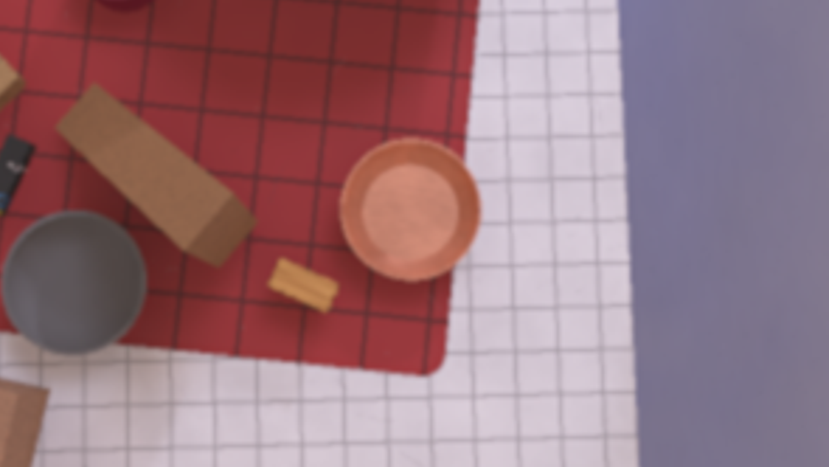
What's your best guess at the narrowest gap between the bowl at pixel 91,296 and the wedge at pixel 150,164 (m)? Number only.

0.02

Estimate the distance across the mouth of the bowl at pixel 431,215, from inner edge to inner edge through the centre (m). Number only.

0.09

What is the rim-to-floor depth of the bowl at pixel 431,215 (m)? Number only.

0.02

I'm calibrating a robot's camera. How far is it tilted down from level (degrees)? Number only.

84

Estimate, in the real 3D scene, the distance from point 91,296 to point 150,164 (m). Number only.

0.13

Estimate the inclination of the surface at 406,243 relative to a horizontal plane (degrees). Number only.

2

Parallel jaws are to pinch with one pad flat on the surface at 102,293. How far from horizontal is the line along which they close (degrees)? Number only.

88

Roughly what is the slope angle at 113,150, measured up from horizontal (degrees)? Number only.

45

